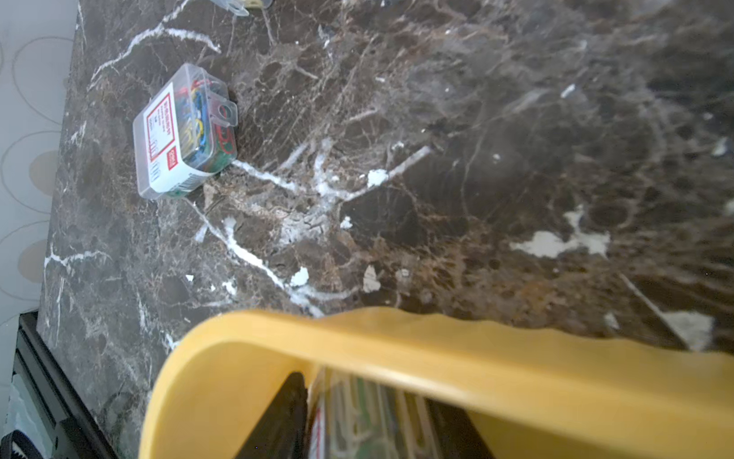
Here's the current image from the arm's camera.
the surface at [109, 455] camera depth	247 mm
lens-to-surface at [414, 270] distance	114 mm
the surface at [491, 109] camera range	101 mm
